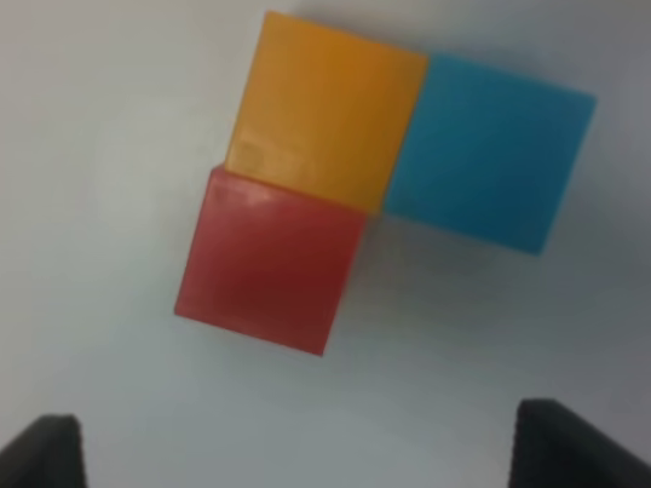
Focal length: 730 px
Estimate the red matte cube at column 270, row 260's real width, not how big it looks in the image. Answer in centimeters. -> Just about 4 cm.
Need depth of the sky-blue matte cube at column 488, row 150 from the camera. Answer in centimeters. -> 18 cm or so.
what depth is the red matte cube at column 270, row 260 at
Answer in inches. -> Its depth is about 7 in.
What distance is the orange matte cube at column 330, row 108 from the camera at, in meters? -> It's roughly 0.18 m from the lens.
